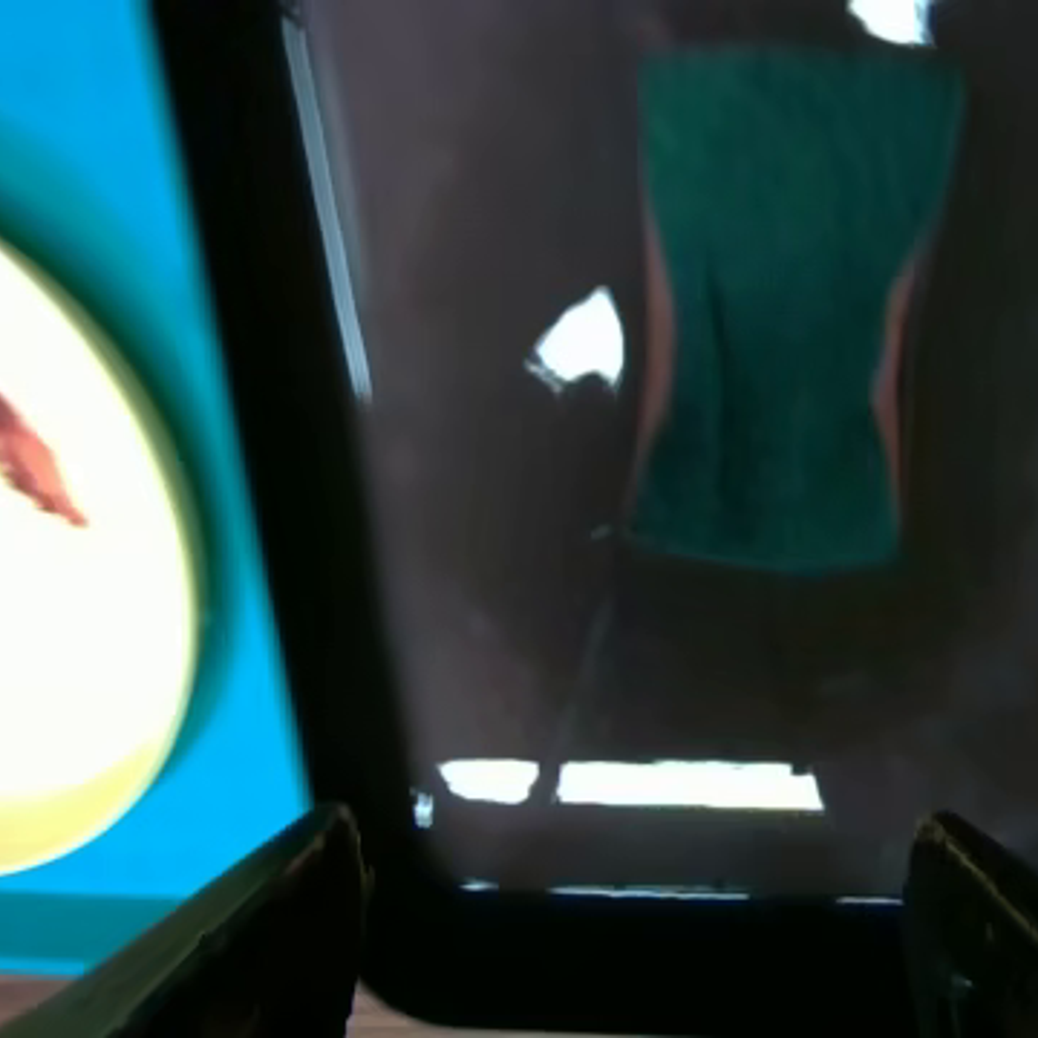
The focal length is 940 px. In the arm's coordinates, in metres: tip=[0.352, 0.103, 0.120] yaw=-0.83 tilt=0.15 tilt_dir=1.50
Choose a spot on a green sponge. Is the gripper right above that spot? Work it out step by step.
Green sponge: pixel (800, 134)
Where the gripper would land: (683, 542)
Error right in the picture: about 0.019 m
Error up in the picture: about 0.075 m
Picture right, in the arm's axes = (cos(yaw), sin(yaw)) = (cos(-0.83), sin(-0.83)) = (0.675, -0.738)
Picture up, in the arm's axes = (-sin(yaw), cos(yaw)) = (0.738, 0.675)
Move = error right * picture right + error up * picture up = 0.019 * (0.675, -0.738) + 0.075 * (0.738, 0.675) = (0.068, 0.037) m
New position = tip + move = (0.352, 0.103) + (0.068, 0.037) = (0.420, 0.140) m
Length of the move = sqrt(0.068^2 + 0.037^2) = 0.077 m
Lined up (within 0.02 m)? 0.077 >= 0.02, so no
